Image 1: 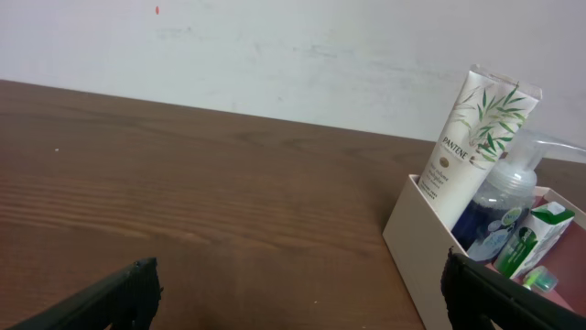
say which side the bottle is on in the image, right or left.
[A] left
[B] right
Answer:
[B] right
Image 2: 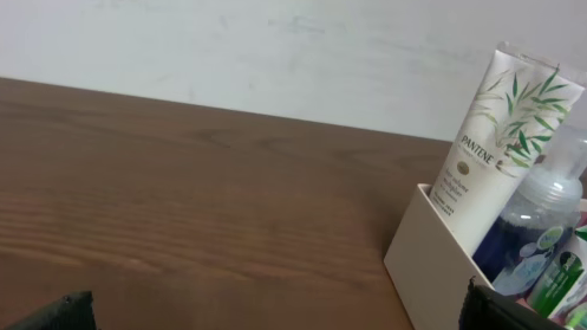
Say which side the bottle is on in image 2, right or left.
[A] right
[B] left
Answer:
[A] right
